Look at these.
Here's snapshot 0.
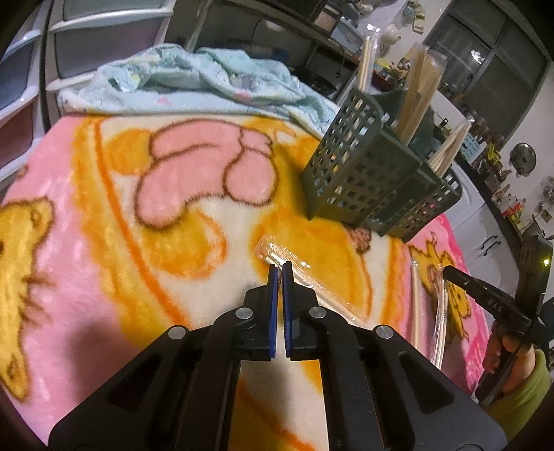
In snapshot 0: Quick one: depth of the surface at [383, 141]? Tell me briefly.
Its depth is about 5.5 inches.
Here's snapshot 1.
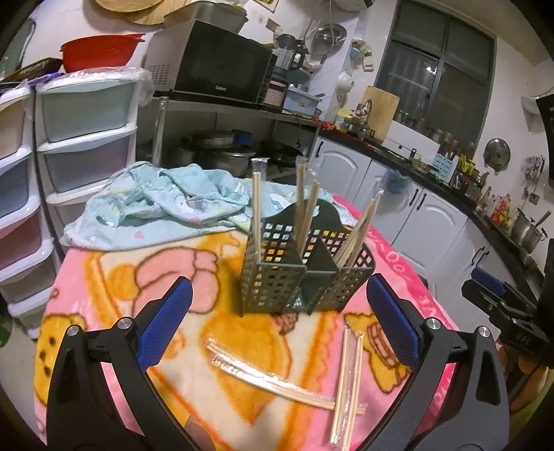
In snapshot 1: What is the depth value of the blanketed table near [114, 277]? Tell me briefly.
About 9.9 inches from the camera.
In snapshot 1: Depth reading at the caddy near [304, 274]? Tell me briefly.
The caddy near [304, 274] sits about 9.8 inches away.
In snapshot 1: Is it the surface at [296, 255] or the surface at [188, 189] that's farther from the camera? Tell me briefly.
The surface at [188, 189] is deeper.
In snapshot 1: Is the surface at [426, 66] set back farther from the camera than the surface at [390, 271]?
Yes.
